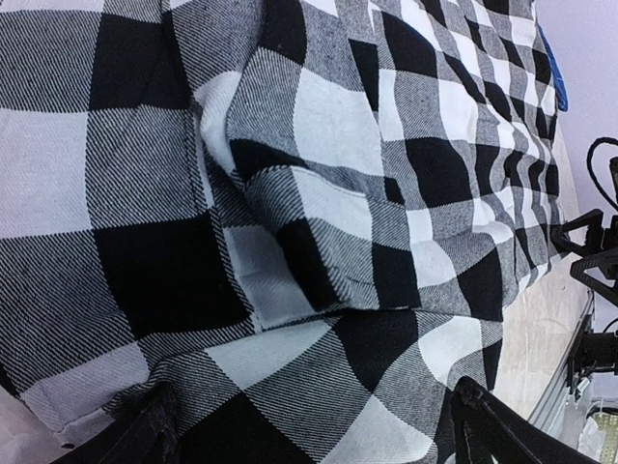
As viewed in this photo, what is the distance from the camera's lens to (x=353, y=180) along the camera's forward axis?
126 millimetres

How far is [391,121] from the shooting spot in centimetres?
16.5

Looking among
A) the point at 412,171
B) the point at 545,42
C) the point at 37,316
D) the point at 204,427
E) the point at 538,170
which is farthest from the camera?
the point at 545,42

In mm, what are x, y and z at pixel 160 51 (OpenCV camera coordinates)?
(-54, -65, 103)

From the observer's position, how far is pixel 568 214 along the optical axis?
446mm

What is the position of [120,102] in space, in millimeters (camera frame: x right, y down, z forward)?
(-61, -42, 93)

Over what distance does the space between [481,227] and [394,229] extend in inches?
3.70

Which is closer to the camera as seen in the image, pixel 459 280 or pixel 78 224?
pixel 78 224

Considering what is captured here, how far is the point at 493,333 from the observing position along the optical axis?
0.534 feet

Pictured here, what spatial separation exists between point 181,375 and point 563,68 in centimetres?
83.9

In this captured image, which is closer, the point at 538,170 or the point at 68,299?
the point at 68,299

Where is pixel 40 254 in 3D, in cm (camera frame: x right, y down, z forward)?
(-7.3, 0.6, 7.2)

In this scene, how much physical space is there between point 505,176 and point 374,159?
0.190m

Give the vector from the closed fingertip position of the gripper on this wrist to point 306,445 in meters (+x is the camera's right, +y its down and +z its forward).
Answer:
(-0.002, 0.021, 0.005)

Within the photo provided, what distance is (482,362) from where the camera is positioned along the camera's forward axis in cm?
16.4

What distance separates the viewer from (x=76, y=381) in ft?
0.235

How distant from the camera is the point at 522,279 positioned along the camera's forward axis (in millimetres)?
234

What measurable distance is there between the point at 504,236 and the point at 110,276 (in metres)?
0.211

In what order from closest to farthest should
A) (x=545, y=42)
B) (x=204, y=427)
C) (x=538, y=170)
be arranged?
(x=204, y=427) < (x=538, y=170) < (x=545, y=42)

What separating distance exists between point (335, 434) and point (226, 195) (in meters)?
0.091

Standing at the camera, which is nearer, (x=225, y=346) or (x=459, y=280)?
(x=225, y=346)

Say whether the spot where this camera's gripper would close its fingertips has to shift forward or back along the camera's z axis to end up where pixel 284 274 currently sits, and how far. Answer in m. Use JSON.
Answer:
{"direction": "forward", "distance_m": 0.025}

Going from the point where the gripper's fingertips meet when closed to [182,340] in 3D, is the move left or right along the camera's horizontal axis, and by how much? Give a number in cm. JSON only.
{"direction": "left", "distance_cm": 4.0}

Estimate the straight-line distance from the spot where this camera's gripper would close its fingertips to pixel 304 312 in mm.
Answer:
34

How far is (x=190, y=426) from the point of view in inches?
3.55

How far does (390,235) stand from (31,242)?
4.73 inches

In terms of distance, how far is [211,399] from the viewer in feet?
0.307
